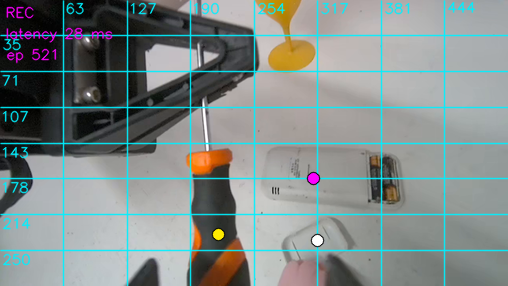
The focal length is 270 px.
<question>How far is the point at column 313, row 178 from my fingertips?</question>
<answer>190 mm</answer>
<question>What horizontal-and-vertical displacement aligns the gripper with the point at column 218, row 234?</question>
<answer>Left 9 mm; up 4 mm</answer>
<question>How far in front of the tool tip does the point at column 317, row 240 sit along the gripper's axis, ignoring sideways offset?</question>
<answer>111 mm</answer>
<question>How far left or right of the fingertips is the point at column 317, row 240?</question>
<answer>Right 71 mm</answer>
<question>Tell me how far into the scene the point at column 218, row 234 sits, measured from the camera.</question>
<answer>103 mm</answer>
